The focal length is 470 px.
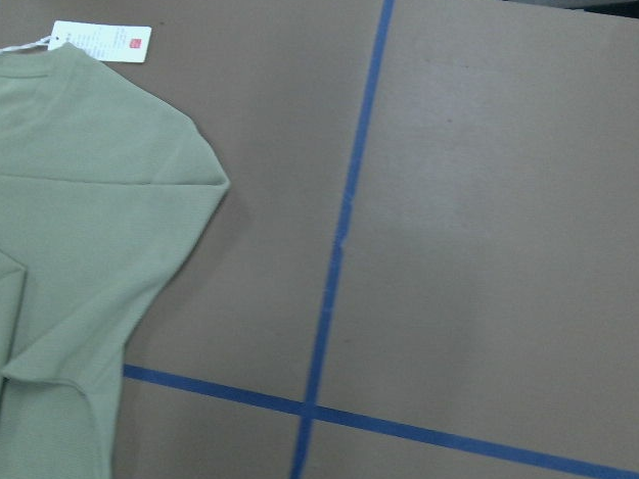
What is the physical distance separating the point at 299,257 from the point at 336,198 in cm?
6.1

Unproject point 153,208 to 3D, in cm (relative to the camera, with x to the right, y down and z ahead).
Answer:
(-14.2, -2.6, 40.6)

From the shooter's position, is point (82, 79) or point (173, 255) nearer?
point (173, 255)

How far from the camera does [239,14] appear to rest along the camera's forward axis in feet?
1.51

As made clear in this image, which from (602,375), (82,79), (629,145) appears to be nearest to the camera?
(602,375)

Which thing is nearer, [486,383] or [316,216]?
[486,383]

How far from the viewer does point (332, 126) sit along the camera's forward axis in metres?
0.43

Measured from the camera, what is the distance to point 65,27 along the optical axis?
0.47m

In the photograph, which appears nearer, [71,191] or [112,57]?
[71,191]

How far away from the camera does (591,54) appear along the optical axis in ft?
1.41

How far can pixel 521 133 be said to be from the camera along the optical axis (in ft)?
1.36

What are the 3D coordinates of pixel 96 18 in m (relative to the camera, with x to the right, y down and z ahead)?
(-0.222, -0.220, 0.469)

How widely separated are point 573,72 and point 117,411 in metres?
0.48

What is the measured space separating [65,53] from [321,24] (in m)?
0.25

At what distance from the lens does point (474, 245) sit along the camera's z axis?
391 millimetres

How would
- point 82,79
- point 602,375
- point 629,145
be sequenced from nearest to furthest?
point 602,375, point 629,145, point 82,79

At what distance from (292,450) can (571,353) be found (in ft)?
0.74

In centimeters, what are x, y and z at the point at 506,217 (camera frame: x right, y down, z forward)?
(15.7, -1.9, 39.5)

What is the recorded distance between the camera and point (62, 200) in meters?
0.42

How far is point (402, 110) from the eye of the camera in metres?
0.43

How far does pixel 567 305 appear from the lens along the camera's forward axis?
1.227ft

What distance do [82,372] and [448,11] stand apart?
45.2 centimetres

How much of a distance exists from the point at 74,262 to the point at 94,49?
214 millimetres
